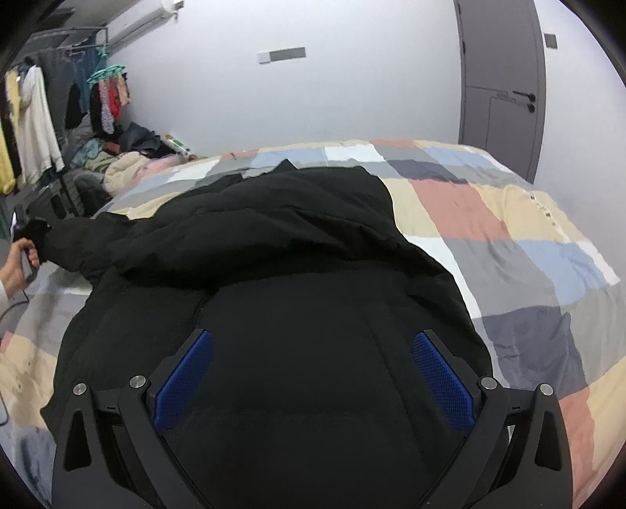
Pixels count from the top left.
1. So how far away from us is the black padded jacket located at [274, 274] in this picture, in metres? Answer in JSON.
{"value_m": 0.247}
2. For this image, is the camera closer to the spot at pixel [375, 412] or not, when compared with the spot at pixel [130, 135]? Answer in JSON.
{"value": true}
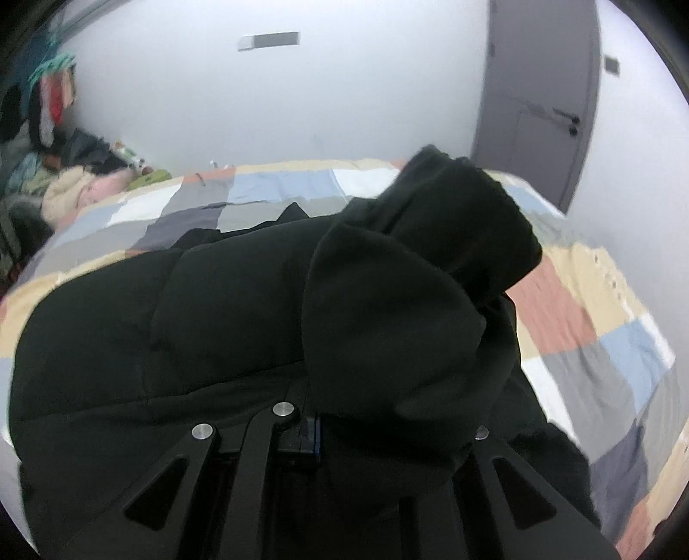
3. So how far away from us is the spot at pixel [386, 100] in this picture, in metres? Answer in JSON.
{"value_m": 1.316}
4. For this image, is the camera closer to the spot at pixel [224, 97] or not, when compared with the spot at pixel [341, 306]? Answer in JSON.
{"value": false}
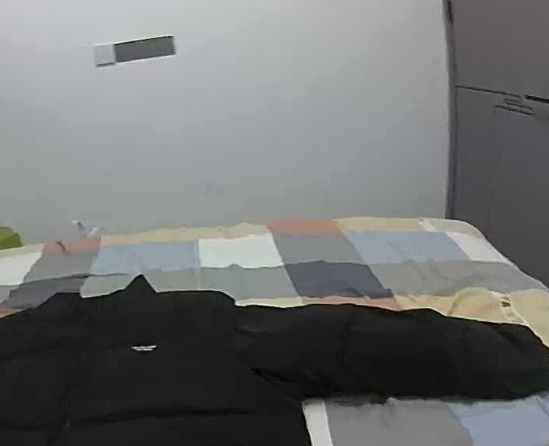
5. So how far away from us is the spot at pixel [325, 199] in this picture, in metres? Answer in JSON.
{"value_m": 2.271}
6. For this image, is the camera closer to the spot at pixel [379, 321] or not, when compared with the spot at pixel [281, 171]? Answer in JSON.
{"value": true}
